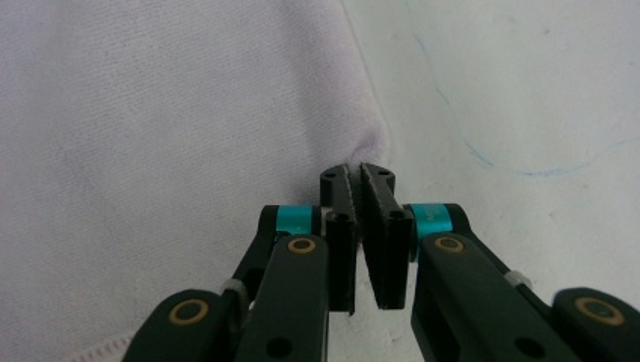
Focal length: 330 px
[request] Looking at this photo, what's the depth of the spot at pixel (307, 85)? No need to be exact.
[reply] It's roughly 4 in from the lens.
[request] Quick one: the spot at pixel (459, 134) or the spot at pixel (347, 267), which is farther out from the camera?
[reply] The spot at pixel (459, 134) is farther.
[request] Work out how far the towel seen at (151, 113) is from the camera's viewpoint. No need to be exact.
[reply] Looks like 4 in.
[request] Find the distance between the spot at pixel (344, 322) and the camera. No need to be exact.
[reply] I'd say 5 in.
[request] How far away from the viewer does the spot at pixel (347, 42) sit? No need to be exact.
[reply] Approximately 4 in.
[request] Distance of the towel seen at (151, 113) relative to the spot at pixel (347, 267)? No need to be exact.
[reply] Just about 3 in.
